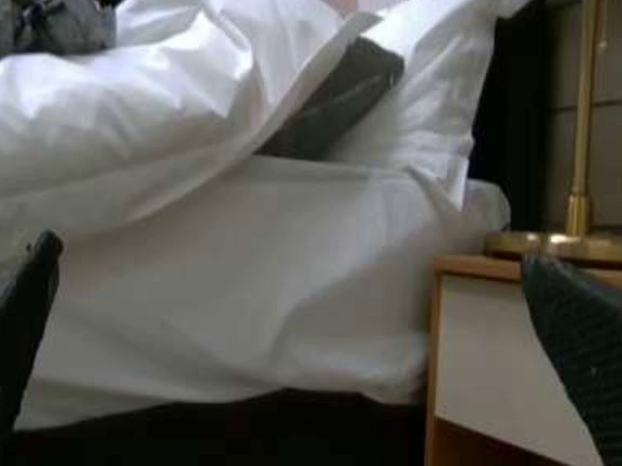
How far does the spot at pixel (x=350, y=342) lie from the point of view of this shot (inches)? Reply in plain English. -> Close to 23.5 in.
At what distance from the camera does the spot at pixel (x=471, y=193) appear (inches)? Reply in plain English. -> It's roughly 29.9 in from the lens.
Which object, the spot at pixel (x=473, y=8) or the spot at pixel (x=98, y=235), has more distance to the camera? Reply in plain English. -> The spot at pixel (x=473, y=8) lies farther out.
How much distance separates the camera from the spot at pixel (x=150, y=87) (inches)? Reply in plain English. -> 17.7 in or so.
